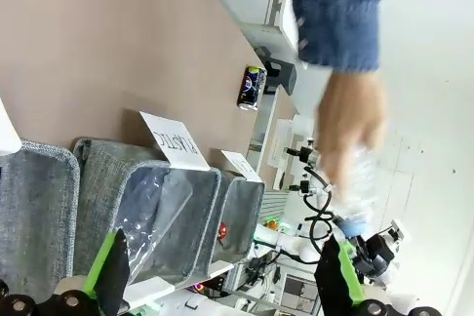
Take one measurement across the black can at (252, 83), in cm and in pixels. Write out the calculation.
True span ~ 11.9 cm
Edges: (246, 110), (257, 67)
Apparent span = sqrt((257 - 246)**2 + (110 - 67)**2) = 44 px
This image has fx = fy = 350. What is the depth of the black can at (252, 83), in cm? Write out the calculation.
Depth = focal length * true span / apparent span = 350 * 11.9 / 44 = 94.7 cm
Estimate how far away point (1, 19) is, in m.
0.30
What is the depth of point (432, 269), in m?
2.92
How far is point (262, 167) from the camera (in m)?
1.94
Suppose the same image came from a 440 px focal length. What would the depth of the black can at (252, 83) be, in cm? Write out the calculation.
Depth = focal length * true span / apparent span = 440 * 11.9 / 44 = 119.0 cm
